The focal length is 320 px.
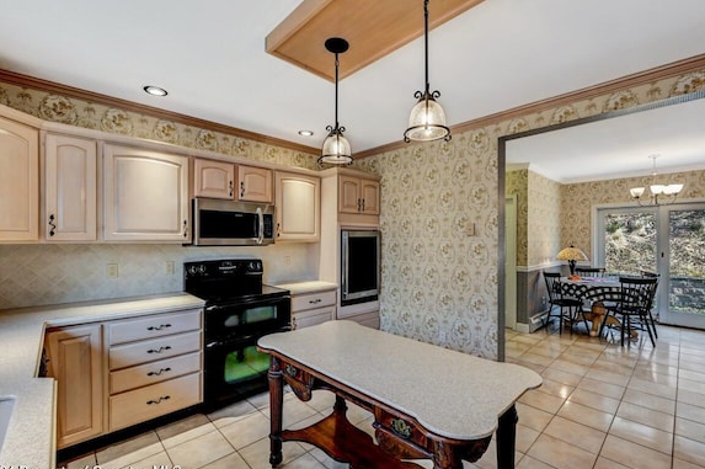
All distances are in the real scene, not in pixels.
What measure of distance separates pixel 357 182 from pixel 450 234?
47.3 inches

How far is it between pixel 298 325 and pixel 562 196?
5659 mm

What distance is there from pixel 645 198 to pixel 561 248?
1.49 metres

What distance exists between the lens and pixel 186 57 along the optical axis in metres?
2.04

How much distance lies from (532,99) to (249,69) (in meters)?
2.16

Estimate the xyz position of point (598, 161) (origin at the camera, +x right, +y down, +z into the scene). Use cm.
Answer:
(364, -107, 461)

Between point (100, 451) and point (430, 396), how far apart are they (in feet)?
7.78

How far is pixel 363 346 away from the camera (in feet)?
5.85

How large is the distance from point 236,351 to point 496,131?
3.00m

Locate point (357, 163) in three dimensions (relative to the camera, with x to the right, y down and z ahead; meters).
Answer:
(0.08, -0.96, 4.31)

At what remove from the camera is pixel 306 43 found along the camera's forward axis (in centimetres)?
179

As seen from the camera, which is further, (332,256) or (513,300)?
(513,300)

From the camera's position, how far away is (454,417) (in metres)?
1.09

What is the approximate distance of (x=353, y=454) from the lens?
188 cm

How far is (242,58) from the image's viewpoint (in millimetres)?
2038

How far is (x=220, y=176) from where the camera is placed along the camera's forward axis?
292 centimetres

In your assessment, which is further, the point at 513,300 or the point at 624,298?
the point at 513,300

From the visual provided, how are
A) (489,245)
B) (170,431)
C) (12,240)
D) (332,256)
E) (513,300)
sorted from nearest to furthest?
1. (12,240)
2. (170,431)
3. (489,245)
4. (332,256)
5. (513,300)

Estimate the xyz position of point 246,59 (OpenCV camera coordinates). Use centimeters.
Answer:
(-66, -110, 205)

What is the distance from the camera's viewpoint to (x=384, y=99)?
8.46 ft

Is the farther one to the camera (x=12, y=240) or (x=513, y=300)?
(x=513, y=300)

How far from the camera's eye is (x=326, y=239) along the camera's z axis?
11.8ft

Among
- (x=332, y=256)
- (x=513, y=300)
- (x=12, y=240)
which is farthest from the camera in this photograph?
(x=513, y=300)
